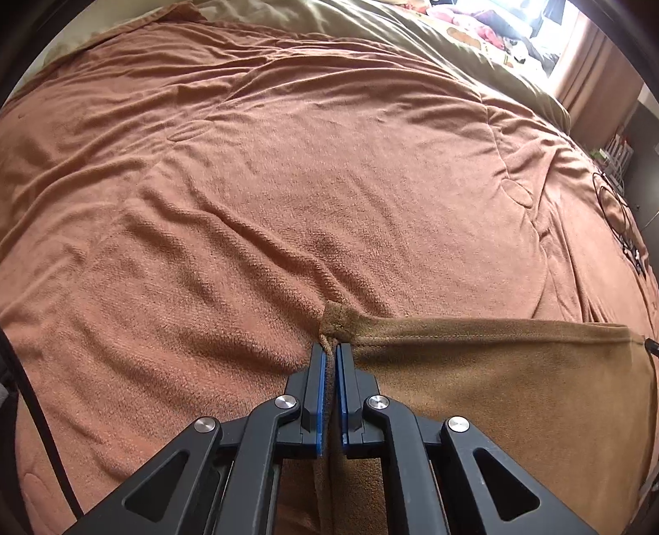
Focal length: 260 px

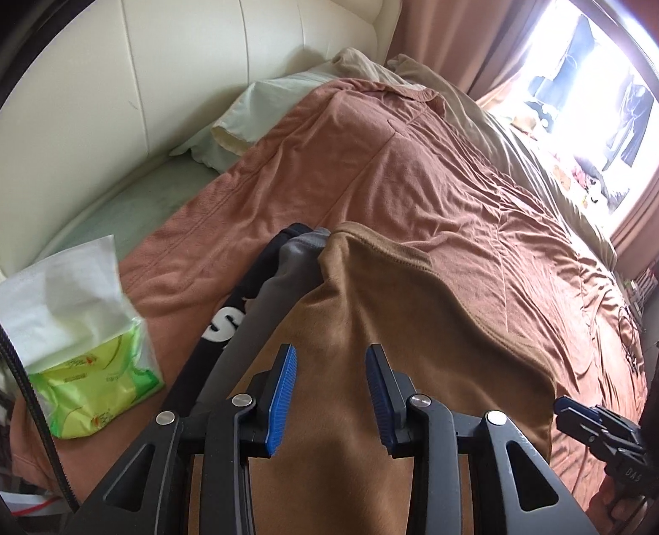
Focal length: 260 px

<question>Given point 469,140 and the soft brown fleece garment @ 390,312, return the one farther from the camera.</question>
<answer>Point 469,140.</answer>
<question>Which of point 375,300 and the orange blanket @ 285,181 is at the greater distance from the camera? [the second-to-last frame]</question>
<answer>The orange blanket @ 285,181.</answer>
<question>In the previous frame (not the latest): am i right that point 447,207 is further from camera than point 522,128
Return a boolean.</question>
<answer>False</answer>
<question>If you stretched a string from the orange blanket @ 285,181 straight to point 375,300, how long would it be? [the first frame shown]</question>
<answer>0.113 m.</answer>
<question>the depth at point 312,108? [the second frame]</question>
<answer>0.324 m.</answer>
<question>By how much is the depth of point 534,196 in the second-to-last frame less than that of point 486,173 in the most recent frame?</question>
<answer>0.378 m.</answer>
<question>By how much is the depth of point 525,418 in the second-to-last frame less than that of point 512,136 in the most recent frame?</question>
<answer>0.691 m.</answer>
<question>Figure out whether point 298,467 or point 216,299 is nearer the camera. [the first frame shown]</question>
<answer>Point 298,467.</answer>
